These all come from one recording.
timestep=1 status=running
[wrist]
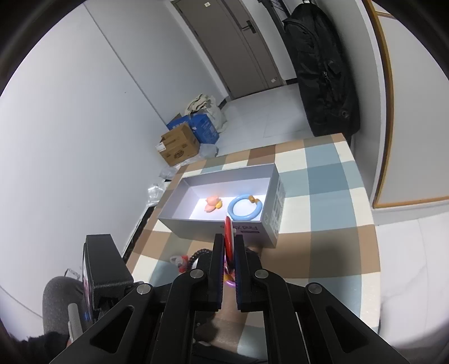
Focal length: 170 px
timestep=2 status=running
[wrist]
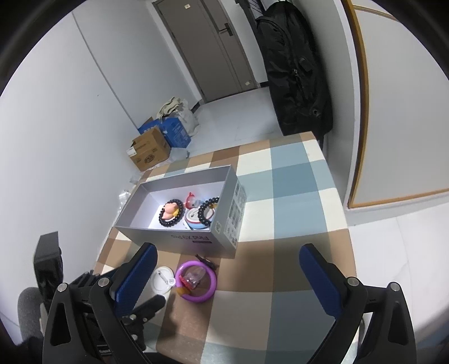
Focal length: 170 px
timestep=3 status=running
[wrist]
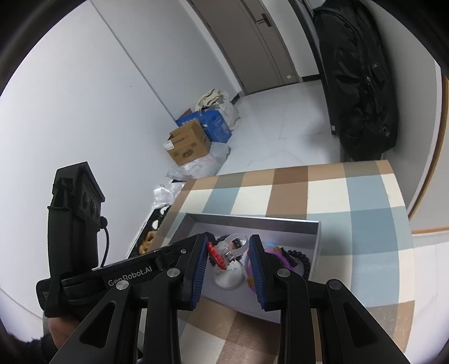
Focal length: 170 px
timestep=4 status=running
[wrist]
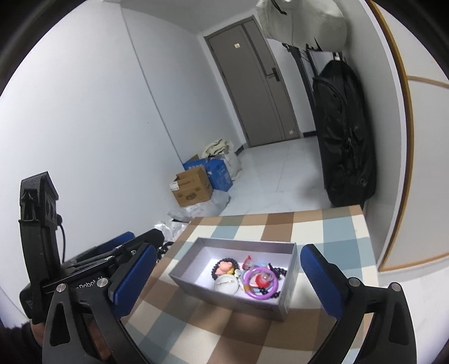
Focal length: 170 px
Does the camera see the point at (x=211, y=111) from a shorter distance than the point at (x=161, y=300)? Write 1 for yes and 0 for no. 0
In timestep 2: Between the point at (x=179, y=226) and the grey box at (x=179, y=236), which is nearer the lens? The grey box at (x=179, y=236) is closest.
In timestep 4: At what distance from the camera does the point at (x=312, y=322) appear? 15.8 cm.
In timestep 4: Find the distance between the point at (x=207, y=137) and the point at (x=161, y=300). Roughly 182.3 cm in a straight line.
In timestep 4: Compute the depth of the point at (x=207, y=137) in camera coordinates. About 187.9 cm.
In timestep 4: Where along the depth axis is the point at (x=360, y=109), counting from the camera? Maybe 30.4 cm.
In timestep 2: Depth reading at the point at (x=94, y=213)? Close to 84.9 cm.
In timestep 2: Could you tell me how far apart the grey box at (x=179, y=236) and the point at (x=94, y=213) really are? Approximately 105.3 cm.
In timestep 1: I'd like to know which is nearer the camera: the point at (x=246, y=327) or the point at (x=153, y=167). I'd say the point at (x=246, y=327).
